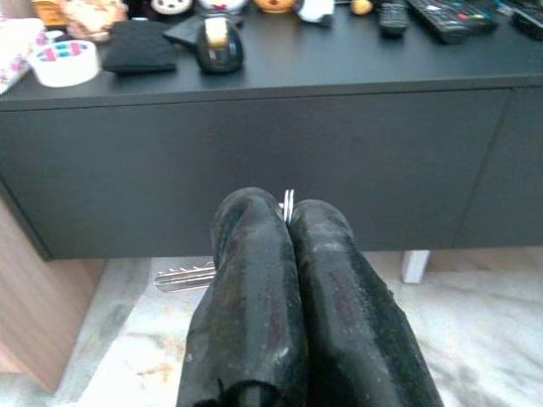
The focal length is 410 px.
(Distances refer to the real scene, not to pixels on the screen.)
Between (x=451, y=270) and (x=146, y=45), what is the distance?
82.9 cm

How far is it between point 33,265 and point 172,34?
1.605 ft

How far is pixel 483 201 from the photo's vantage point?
687mm

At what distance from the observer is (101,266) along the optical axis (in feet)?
3.301

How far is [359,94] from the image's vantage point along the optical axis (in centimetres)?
55.5

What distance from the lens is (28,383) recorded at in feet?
2.733

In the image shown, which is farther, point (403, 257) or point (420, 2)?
point (403, 257)

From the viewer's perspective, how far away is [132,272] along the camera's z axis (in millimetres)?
1032

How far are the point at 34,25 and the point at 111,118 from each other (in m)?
0.229

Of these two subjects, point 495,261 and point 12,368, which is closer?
point 12,368

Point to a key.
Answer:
[183,276]

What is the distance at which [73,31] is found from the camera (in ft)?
2.273

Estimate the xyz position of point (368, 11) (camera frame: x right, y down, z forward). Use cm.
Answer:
(17.4, -34.7, 73.9)

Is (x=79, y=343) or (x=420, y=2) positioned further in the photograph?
(x=79, y=343)

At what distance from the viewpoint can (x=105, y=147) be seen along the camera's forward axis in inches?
23.90

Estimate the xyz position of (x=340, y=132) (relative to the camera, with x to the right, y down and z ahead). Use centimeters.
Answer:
(9.8, -10.3, 59.2)

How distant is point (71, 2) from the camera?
677 millimetres

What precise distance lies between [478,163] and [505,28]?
22.6 cm
